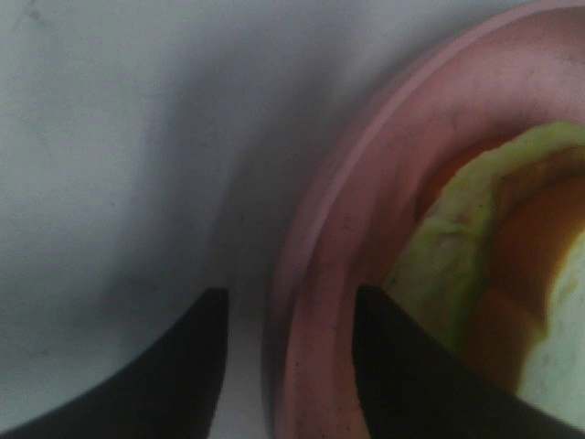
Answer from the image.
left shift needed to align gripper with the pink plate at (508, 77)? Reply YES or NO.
NO
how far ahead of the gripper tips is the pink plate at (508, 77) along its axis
about 57 mm
